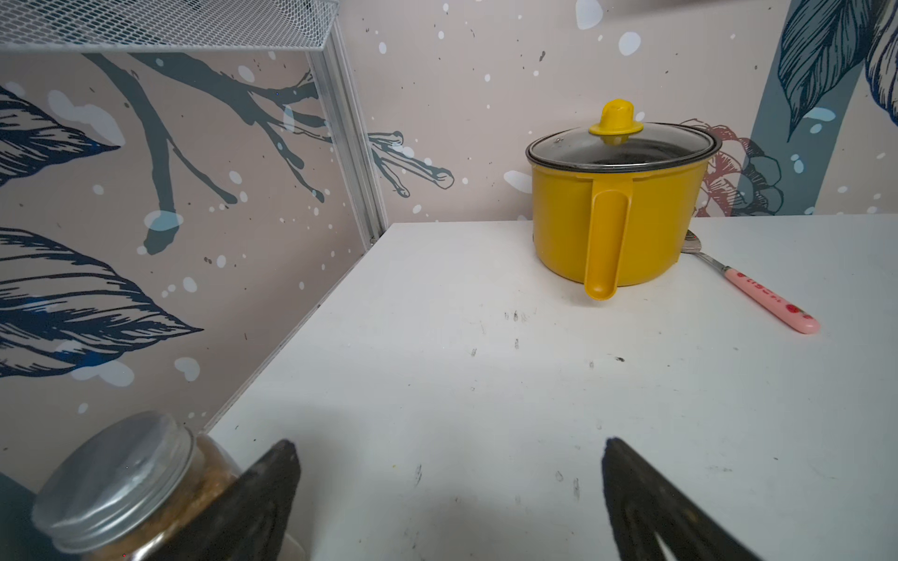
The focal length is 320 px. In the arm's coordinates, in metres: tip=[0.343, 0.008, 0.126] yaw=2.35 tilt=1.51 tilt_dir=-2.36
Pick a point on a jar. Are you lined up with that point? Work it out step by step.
Jar: pixel (121, 485)
Spot straight below the gripper: below the picture
Gap right in the picture ≈ -0.117 m
Gap up in the picture ≈ 0.004 m
Picture right, in the arm's axes = (cos(yaw), sin(yaw)) = (cos(2.35), sin(2.35)) = (-0.703, 0.711)
Picture up, in the arm's axes = (-sin(yaw), cos(yaw)) = (-0.711, -0.703)
Move = gap right × picture right + gap up × picture up = -0.117 × (-0.703, 0.711) + 0.004 × (-0.711, -0.703) = (0.079, -0.086) m
Target = tip + move = (0.343, 0.008) + (0.079, -0.086) = (0.422, -0.078) m
Distance to move = √(0.079² + (-0.086)²) = 0.117 m
Lined up (within 0.02 m)? 0.117 ≥ 0.02, so no
